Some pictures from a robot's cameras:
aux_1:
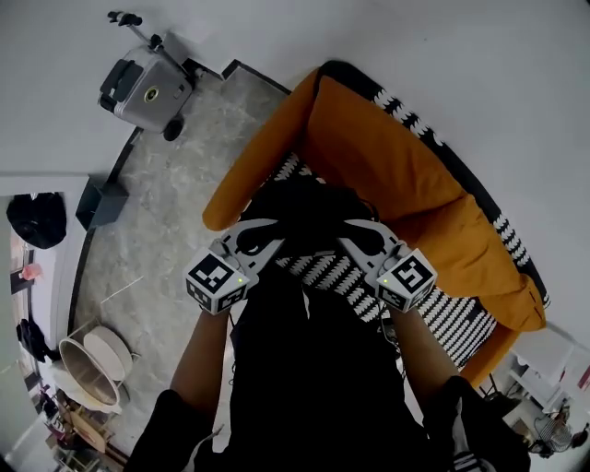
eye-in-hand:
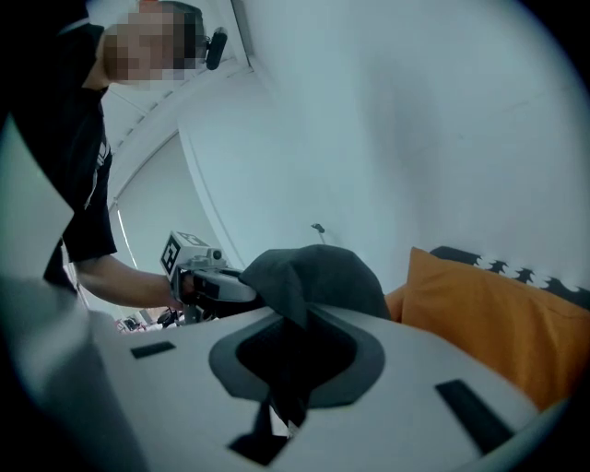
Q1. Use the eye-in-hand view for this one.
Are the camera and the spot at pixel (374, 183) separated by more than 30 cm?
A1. yes

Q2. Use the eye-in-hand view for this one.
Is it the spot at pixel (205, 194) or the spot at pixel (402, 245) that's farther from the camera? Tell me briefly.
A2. The spot at pixel (205, 194).

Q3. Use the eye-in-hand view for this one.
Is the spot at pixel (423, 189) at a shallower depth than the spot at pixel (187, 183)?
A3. yes

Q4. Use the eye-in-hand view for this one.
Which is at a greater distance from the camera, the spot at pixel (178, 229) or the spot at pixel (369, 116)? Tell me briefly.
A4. The spot at pixel (178, 229) is the more distant one.

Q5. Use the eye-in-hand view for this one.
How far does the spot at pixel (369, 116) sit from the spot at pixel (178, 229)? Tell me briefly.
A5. The distance is about 190.4 cm.

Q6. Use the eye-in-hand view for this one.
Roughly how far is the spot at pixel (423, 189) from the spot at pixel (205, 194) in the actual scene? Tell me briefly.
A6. Best guess: 153.5 cm.

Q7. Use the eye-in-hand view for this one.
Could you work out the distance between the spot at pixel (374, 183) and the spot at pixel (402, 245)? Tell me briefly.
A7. Roughly 41.1 cm.

